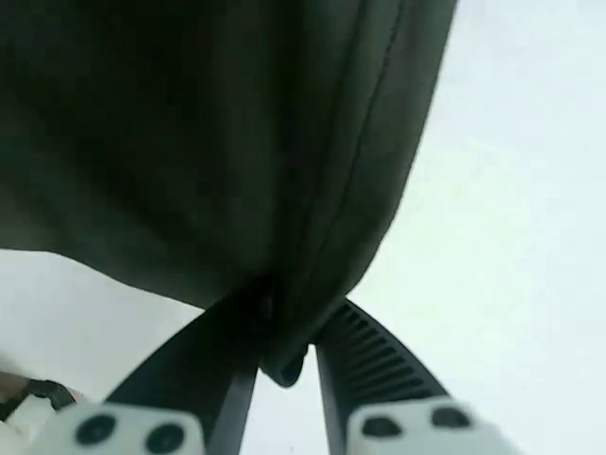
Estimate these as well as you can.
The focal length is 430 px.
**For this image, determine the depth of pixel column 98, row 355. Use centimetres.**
Looks like 17.9 centimetres.

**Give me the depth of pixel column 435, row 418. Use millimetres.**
The depth is 76 millimetres.

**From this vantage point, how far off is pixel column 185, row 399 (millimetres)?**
Pixel column 185, row 399 sits about 82 millimetres away.

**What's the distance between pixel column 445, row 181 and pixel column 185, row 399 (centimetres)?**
My estimate is 8.5 centimetres.

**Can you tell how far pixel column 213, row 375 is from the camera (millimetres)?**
Around 88 millimetres.

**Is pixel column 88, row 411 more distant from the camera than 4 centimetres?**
Yes

